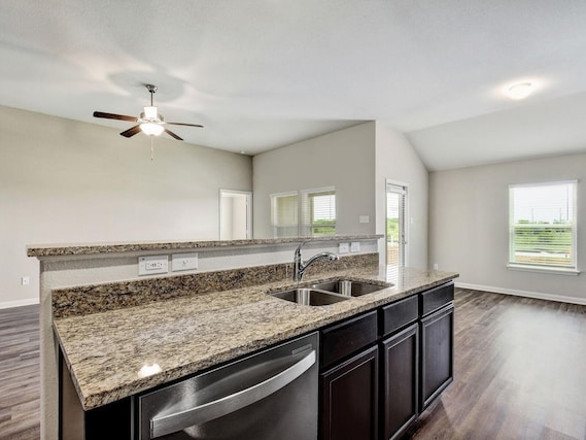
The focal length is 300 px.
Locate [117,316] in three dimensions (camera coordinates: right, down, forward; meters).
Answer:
(-0.70, 0.39, 1.18)

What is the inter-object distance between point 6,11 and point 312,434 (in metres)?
3.40

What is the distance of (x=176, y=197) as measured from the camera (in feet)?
18.9

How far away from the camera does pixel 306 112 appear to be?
4340 mm

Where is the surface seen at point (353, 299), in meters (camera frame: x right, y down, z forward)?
(0.30, 0.40, 1.53)

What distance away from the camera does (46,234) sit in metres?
4.40

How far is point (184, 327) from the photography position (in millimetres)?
1082

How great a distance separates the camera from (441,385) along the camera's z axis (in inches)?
82.7

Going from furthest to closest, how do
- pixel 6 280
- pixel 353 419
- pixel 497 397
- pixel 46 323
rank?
pixel 6 280 → pixel 497 397 → pixel 353 419 → pixel 46 323

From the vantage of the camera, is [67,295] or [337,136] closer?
[67,295]

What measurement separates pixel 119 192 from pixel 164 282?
14.4 ft

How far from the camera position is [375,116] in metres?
4.51

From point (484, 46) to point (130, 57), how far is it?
3.22m

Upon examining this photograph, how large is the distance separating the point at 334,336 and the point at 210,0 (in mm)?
2331

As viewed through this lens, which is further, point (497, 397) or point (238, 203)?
point (238, 203)

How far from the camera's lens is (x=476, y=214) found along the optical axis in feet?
18.9

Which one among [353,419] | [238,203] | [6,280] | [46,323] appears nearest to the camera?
[46,323]

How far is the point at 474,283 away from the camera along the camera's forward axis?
19.1 ft

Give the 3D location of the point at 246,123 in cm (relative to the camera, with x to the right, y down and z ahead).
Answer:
(-74, -154, 477)

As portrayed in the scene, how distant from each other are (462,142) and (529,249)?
7.04ft

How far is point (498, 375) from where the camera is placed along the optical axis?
2614mm

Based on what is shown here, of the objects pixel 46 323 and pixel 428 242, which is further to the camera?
pixel 428 242

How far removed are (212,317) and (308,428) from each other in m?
0.56
